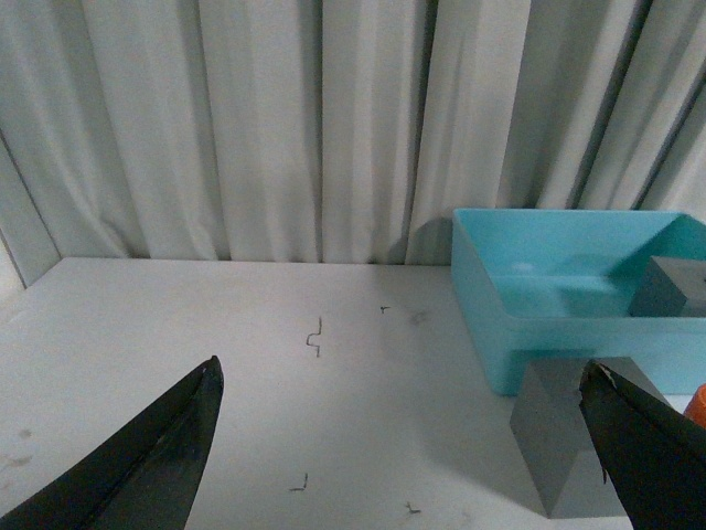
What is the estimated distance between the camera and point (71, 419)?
0.41 m

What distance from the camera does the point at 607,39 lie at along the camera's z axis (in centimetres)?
47.0

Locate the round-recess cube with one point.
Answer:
(574, 436)

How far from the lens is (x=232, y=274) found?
0.62 m

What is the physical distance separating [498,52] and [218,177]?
363 mm

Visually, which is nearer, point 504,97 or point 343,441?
point 343,441

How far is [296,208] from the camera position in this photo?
59.6 cm

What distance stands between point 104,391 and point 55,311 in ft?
0.57

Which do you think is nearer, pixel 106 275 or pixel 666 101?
pixel 666 101

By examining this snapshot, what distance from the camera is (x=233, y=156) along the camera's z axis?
0.55 meters

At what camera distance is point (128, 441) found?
0.07 meters

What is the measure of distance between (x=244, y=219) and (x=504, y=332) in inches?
14.78

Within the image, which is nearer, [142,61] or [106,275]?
[142,61]

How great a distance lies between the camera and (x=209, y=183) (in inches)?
22.98

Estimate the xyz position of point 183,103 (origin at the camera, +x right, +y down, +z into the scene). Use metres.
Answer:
(-0.201, -0.200, 0.520)

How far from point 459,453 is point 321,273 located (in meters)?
0.32

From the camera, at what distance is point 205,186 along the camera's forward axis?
23.05 inches

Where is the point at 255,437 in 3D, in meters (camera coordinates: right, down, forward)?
(-0.087, 0.149, 0.393)
